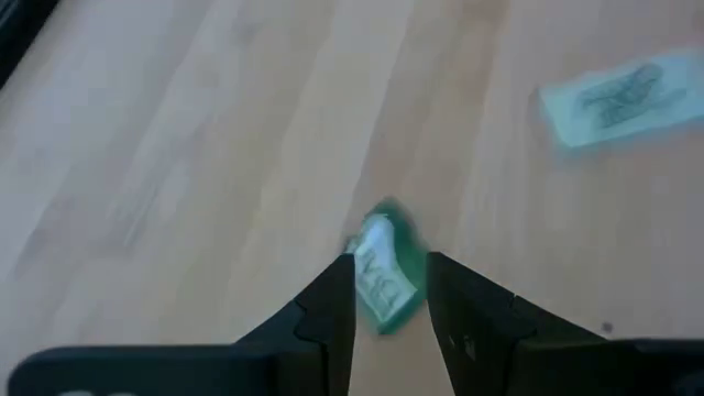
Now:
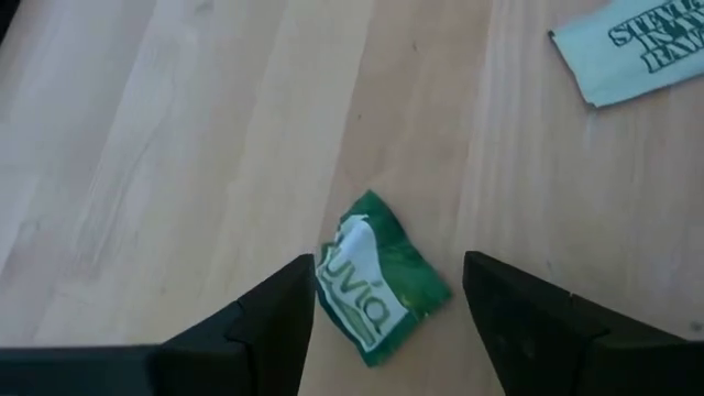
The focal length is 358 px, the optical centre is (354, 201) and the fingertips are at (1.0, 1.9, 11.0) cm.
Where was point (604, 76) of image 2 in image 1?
[574, 126]
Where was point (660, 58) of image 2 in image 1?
[613, 117]
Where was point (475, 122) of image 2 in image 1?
[476, 152]
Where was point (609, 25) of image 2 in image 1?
[580, 90]
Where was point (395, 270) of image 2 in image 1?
[407, 259]
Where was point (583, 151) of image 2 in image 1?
[556, 179]
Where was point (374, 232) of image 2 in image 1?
[393, 228]
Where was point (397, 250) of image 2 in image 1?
[410, 243]
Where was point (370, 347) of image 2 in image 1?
[384, 318]
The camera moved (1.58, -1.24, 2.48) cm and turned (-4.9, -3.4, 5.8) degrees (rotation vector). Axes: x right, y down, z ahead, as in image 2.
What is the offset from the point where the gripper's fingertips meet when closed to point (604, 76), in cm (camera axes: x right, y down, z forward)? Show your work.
Same point in image 1: (574, 126)
Lens distortion: small
Without the rotation = (574, 126) rotated by (4.9, 3.4, -5.8) degrees = (599, 65)
Parallax in y = 65 - 76 = -11 px
Pixels from centre = 65 - 201 = -136 px
Depth = (focal length × move down - pixels from centre × move ahead) / parallax = (358 × (-1.24) - (-136) × 2.48) / (-11) = (-443.92 - (-337.28)) / (-11) = -106.64 / (-11) = 9.7 cm
Right of the camera = (x - centre x) × depth / focal length = (604 - 354) × 9.7 / 358 = 6.8 cm
Down from the camera = (y - centre y) × depth / focal length = (76 - 201) × 9.7 / 358 = -3.4 cm
Offset = (right, down, depth) - fingertips = (6.8, -3.4, 9.7) - (1.0, 1.9, 11.0) = (5.8, -5.3, -1.3) cm
Between the fingers? no
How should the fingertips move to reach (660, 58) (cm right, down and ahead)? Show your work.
Same point in image 1: (613, 117)
Lens distortion: small
Without the rotation = (613, 117) rotated by (4.9, 3.4, -5.8) degrees = (643, 50)
Parallax in x = 643 - 660 = -17 px
Pixels from centre = 643 - 354 = 289 px
Depth = (focal length × move right - pixels from centre × move ahead) / parallax = (358 × 1.58 - 289 × 2.48) / (-17) = (565.64 - 716.72) / (-17) = -151.08 / (-17) = 8.9 cm
Right of the camera = (x - centre x) × depth / focal length = (660 - 354) × 8.9 / 358 = 7.6 cm
Down from the camera = (y - centre y) × depth / focal length = (58 - 201) × 8.9 / 358 = -3.6 cm
Offset = (right, down, depth) - fingertips = (7.6, -3.6, 8.9) - (1.0, 1.9, 11.0) = (6.6, -5.5, -2.1) cm
Between the fingers? no
